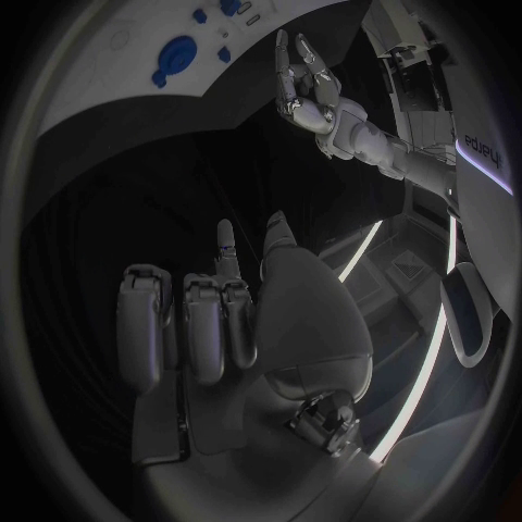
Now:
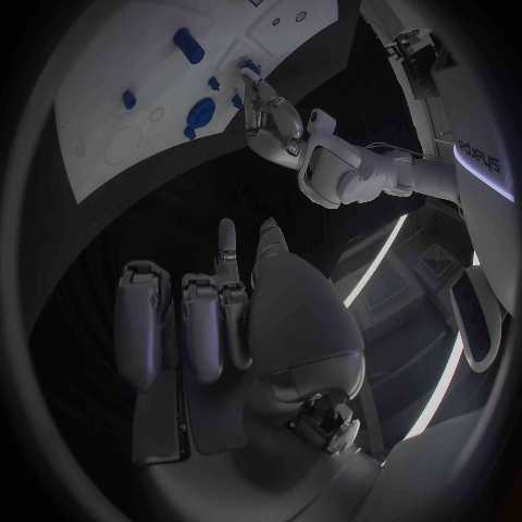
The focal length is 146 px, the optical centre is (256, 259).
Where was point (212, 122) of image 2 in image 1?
[189, 74]
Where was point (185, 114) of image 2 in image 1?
[157, 51]
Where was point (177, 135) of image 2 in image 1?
[144, 80]
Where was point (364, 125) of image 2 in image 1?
hidden
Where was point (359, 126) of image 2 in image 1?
hidden
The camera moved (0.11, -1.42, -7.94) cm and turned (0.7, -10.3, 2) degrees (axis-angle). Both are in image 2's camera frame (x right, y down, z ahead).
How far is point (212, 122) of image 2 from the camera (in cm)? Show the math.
Same point in image 1: (189, 74)
Lens distortion: too large to triangulate
Depth ≈ 28.7 cm
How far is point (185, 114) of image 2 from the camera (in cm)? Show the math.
Same point in image 1: (157, 51)
Lens distortion: too large to triangulate
Depth ≈ 19.7 cm
